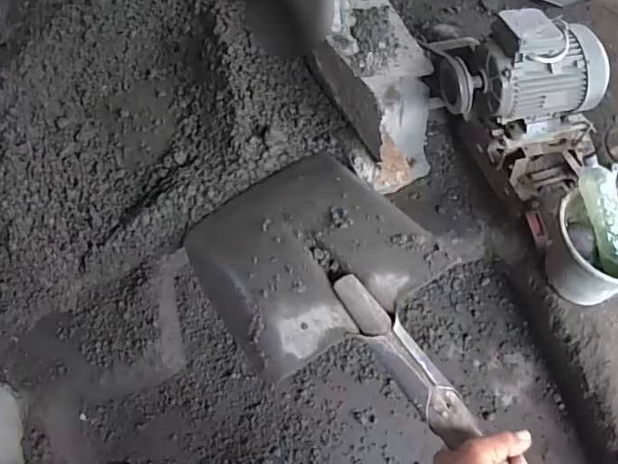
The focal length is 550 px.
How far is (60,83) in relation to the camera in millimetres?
825

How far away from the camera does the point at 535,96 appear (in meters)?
1.159

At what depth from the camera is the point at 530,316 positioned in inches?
54.76

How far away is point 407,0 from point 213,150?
5.042ft

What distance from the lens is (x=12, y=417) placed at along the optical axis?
119.7 centimetres

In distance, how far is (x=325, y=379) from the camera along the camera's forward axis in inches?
56.14

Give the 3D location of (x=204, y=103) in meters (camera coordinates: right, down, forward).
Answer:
(-0.153, -0.181, 0.756)

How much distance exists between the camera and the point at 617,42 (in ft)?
5.982

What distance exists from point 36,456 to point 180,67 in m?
0.937

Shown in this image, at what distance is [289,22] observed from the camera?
77.2 centimetres

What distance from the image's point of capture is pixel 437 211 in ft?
4.854

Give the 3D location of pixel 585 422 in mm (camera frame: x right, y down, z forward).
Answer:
(671, 465, 1177)

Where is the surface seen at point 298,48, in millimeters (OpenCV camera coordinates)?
(-27, -251, 740)

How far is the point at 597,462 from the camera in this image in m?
1.134
